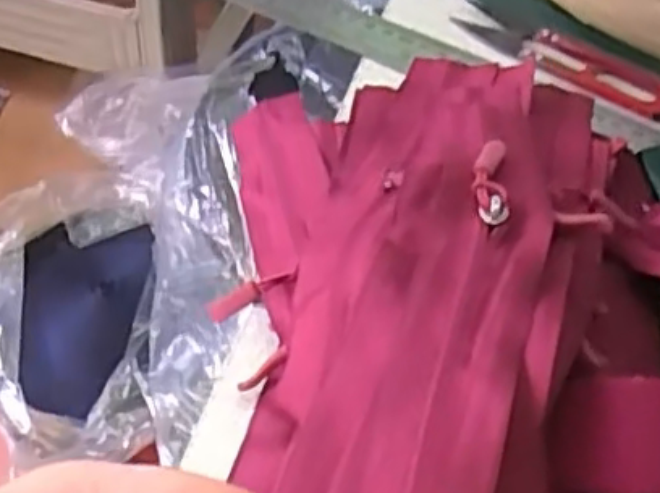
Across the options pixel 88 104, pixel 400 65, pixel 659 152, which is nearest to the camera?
pixel 659 152

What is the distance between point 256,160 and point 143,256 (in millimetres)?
612

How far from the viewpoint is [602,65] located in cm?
45.9

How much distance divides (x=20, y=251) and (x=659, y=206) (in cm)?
74.7

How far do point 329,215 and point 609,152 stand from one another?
13.4cm

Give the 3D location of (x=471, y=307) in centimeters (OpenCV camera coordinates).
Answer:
(4.6, 2.0, 29.8)

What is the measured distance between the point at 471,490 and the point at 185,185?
576 millimetres

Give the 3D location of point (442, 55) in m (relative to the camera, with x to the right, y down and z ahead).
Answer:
(0.055, -0.094, 0.452)

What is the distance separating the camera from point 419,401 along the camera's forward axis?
278 mm

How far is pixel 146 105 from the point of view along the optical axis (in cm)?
109.3

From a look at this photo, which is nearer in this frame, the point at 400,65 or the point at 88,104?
the point at 400,65

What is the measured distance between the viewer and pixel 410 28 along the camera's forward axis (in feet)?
1.524

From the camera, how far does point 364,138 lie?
0.406 m

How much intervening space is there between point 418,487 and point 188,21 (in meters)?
1.262

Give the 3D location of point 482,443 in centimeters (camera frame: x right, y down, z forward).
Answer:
(4.6, 5.9, 26.9)

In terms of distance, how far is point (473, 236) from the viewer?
319 millimetres

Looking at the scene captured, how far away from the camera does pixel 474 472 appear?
0.866ft

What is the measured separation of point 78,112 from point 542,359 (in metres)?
0.936

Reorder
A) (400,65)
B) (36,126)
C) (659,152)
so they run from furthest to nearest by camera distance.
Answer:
(36,126) > (400,65) > (659,152)

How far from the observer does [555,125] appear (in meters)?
0.411

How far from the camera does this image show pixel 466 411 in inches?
10.83

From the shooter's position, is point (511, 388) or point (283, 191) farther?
point (283, 191)

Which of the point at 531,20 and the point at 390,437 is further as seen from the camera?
the point at 531,20
